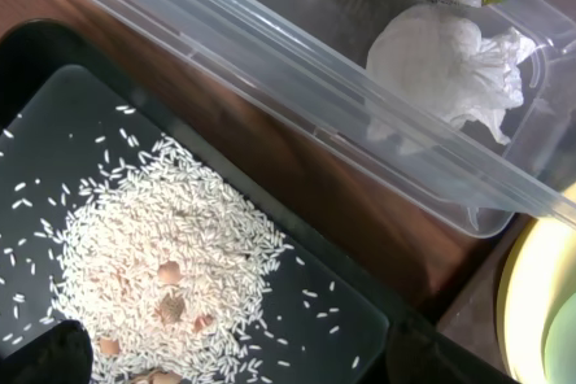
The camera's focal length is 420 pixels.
fingertip move to the black tray at (46, 81) (L/R, U/D, F/B)	left by 0.11 m / up by 0.02 m / forward by 0.17 m
